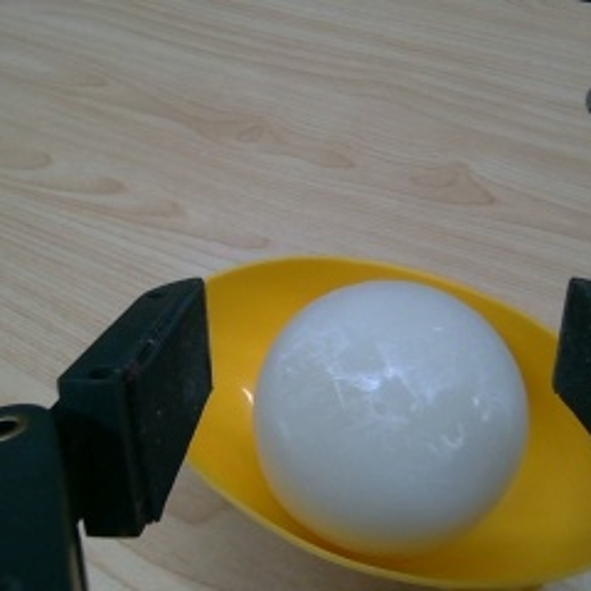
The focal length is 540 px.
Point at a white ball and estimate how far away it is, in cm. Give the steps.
Location: (392, 410)
Edges: (254, 417), (525, 417)
Size in pixels = 525 - 254 = 271 px
True size ≈ 6.3 cm
Depth = focal length · true size / size in pixels = 540 · 6.3 / 271 = 12.6 cm
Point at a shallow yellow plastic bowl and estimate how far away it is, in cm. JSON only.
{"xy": [567, 515], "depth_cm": 12.4}
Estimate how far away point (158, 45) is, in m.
0.326
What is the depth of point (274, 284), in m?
0.159
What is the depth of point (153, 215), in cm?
24.7
